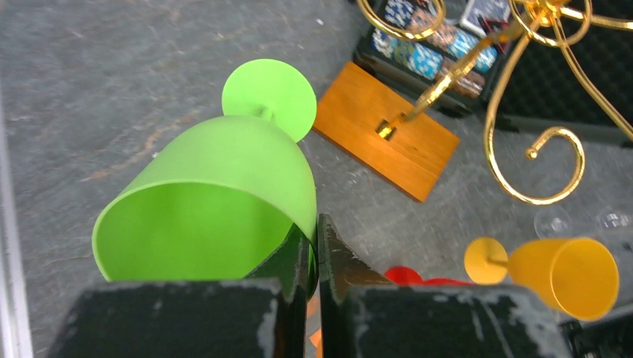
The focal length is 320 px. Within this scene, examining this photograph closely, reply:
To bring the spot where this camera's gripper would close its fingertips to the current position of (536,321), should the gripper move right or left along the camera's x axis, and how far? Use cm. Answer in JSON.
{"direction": "right", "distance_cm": 2.3}

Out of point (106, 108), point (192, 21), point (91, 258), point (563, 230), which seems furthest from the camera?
point (563, 230)

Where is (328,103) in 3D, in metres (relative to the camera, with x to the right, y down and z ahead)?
(0.011, -0.113, 0.476)

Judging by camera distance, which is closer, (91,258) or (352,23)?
(91,258)

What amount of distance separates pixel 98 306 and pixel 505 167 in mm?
592

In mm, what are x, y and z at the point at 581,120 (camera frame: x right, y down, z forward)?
(343, -79, 421)

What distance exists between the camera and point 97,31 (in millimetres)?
464

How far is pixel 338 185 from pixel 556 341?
1.485 feet

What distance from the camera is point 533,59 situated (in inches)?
19.19

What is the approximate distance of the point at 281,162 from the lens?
0.129 m

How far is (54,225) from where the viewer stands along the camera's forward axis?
16.61 inches

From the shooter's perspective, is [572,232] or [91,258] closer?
[91,258]

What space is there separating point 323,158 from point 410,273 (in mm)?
213

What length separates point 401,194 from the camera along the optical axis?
495 millimetres

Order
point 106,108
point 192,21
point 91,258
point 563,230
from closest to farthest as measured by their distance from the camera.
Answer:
point 91,258
point 106,108
point 192,21
point 563,230

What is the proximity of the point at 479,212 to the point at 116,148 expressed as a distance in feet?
1.798

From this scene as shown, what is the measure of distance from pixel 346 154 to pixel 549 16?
32.1 centimetres

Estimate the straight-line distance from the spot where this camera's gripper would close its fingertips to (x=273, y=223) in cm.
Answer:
3.6

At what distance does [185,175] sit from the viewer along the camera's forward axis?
0.102m

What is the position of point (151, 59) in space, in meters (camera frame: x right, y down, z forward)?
(-0.249, -0.177, 0.470)

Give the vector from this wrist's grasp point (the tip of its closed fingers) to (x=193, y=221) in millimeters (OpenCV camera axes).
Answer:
(-63, 2, 13)

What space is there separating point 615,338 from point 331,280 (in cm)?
65.9

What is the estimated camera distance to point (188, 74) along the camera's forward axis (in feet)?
1.555

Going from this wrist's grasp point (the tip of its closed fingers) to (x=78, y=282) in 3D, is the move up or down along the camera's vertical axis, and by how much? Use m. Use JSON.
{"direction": "down", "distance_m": 0.115}

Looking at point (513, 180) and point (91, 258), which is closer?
point (91, 258)

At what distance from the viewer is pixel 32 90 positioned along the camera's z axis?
441 millimetres

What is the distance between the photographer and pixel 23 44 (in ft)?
1.469
